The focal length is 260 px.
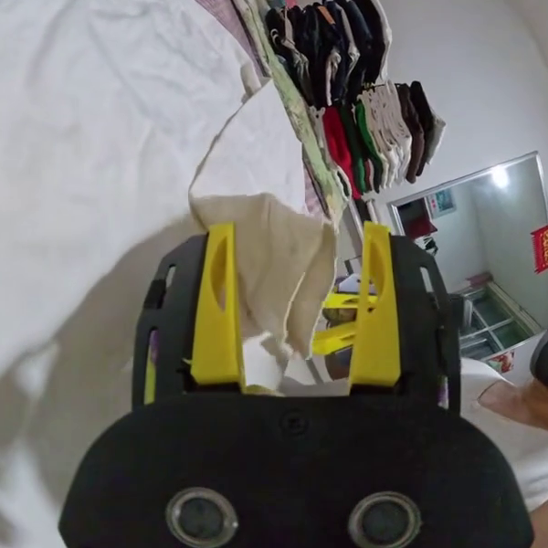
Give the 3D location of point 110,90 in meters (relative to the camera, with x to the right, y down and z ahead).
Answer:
(-0.130, -0.128, 0.141)

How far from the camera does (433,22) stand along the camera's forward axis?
3.452ft

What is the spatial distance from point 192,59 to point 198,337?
0.34 meters

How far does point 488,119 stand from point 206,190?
2218 mm

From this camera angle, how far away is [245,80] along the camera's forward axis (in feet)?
1.29

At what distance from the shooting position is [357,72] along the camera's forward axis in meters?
0.84

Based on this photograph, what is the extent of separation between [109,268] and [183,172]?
0.386ft

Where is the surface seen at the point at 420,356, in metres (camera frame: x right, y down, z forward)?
(0.041, 0.026, 0.067)

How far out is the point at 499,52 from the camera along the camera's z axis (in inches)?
37.51

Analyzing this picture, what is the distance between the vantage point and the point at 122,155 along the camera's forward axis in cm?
15.2

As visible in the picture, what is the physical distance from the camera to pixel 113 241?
0.14 m

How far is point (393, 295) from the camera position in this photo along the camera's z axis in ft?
0.27

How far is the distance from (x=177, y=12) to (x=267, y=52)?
51.5 cm

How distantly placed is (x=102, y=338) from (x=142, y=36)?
279mm

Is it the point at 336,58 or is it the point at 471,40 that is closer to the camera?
the point at 336,58

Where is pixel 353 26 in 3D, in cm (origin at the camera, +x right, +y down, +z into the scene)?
(27.3, -90.2, 62.4)

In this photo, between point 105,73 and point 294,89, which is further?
point 294,89

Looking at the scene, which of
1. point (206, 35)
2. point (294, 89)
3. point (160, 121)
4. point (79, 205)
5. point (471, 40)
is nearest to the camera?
point (79, 205)

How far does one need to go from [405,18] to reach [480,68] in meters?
0.71

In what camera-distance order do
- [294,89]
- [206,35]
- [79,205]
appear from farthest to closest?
[294,89] > [206,35] > [79,205]

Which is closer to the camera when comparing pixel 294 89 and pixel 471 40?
pixel 294 89

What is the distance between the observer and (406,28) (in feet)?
3.79

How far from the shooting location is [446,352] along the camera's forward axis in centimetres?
6.6
